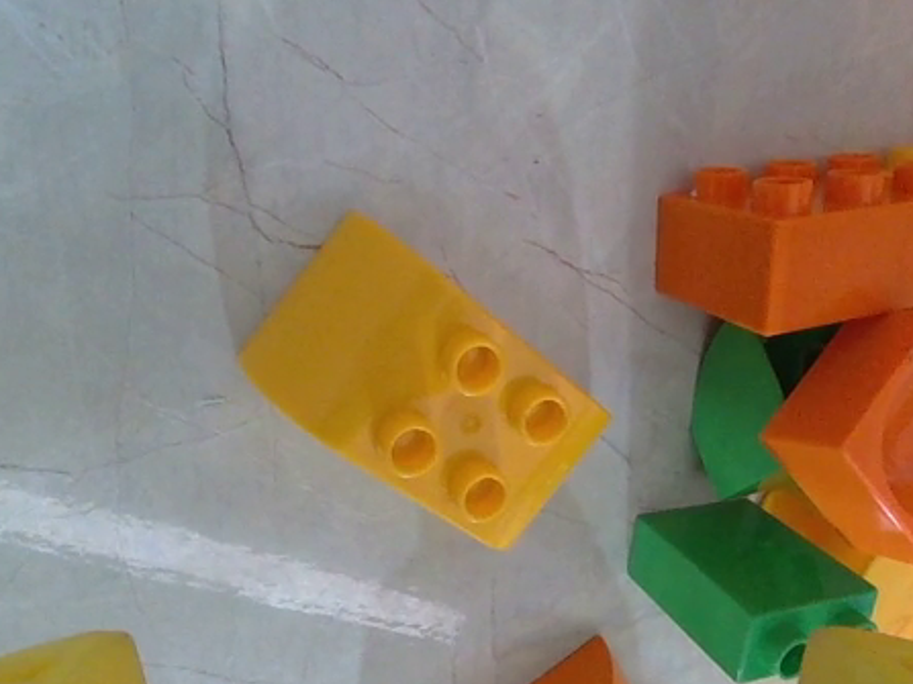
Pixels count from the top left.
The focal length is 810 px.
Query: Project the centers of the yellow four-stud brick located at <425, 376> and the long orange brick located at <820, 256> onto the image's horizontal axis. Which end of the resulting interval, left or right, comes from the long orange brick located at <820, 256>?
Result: right
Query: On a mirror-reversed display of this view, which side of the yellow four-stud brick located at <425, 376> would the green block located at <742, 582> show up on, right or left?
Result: left
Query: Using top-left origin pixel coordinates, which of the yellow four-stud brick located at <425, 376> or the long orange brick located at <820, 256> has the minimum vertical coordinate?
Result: the long orange brick
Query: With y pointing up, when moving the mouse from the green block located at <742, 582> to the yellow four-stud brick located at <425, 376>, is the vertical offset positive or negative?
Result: positive
